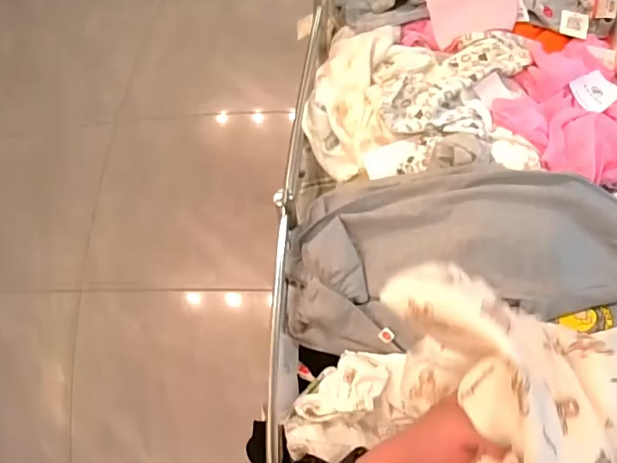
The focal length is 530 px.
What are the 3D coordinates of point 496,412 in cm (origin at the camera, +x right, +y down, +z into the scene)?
(10.2, 10.0, 26.5)

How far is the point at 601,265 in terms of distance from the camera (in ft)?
1.985

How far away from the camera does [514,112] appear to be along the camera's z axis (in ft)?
2.270

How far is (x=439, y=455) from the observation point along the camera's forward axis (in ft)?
0.937

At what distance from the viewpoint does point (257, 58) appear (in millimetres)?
2003

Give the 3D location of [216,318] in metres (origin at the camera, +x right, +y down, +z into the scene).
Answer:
(-0.269, 0.235, 1.488)

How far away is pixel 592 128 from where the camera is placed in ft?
2.247

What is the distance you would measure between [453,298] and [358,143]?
447 millimetres

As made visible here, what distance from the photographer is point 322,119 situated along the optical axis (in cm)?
74.8

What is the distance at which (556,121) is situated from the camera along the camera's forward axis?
0.703 m

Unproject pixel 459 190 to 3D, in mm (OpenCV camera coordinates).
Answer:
(188, -54, 642)

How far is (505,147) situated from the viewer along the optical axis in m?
0.704

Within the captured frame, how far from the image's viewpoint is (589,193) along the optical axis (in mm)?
621
